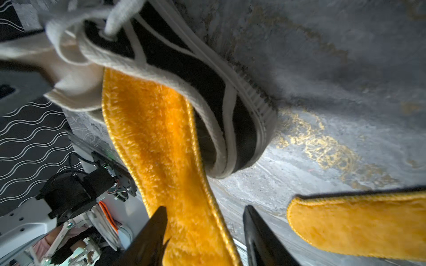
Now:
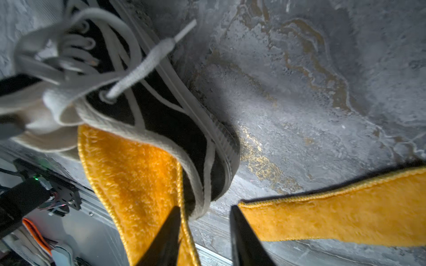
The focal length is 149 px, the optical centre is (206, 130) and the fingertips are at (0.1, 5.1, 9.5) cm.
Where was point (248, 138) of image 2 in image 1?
[304, 113]
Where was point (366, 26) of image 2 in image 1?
out of view
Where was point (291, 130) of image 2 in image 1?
[375, 94]
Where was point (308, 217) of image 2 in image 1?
[410, 225]
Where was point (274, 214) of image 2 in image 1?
[348, 216]
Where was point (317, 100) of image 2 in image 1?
out of view
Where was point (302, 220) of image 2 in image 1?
[400, 229]
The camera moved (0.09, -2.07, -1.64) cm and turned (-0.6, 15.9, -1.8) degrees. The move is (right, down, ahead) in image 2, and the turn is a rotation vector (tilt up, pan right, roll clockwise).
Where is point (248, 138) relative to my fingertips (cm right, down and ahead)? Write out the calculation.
Same point in image 1: (304, 113)
Lens distortion: small
With the camera's turn undone = (304, 113) rotated by (0.6, -15.9, 1.8) degrees = (253, 116)
Disparity in y = 116 - 138 = -22 px
Pixels from centre = 116 - 130 = -14 px
Depth = (focal length · move down - pixels from centre · move ahead) / disparity = (149 · (-2.07) - (-14) · (-1.64)) / (-22) = (-308.43 - 22.96) / (-22) = -331.39 / (-22) = 15.1 cm
Right of the camera = (x - centre x) · depth / focal length = (248 - 206) · 15.1 / 149 = 4.3 cm
Down from the camera = (y - centre y) · depth / focal length = (138 - 130) · 15.1 / 149 = 0.8 cm
From the fingertips = (right, down, depth) - fingertips = (4.3, 0.8, 15.1) - (0.1, 5.1, 9.5) = (4.2, -4.3, 5.6) cm
Would closing now pinch that exact spot? no
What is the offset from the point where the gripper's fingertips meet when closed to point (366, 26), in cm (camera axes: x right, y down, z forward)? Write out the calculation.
Same point in image 1: out of view, so can't triangulate
Depth by eye ≈ 10.2 cm
Right of the camera ≈ 11.0 cm
Down from the camera ≈ -6.6 cm
From the fingertips = (right, down, depth) - fingertips = (11.0, -6.6, 10.2) - (0.1, 5.1, 9.5) = (10.9, -11.7, 0.7) cm
Would closing now pinch that exact spot? no
